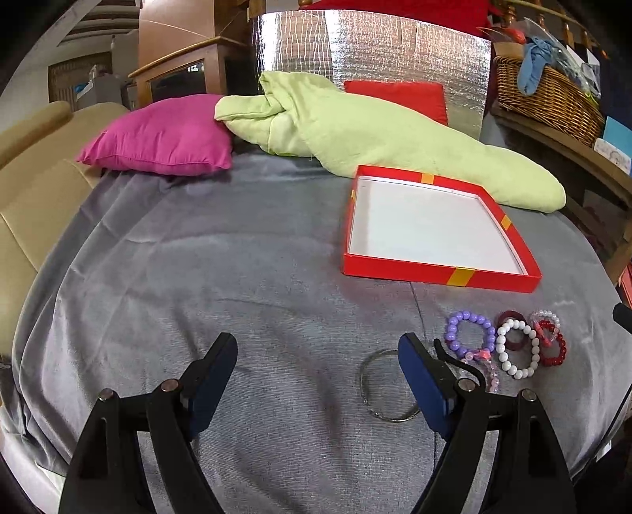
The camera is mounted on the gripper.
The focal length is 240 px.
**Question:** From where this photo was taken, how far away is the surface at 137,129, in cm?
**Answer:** 36

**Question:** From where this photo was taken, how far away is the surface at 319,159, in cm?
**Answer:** 43

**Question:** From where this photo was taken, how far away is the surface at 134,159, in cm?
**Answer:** 38

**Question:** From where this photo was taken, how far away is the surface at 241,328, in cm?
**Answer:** 22

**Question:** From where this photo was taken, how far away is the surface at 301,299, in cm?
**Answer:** 24

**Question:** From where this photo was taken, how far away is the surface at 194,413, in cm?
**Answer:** 6

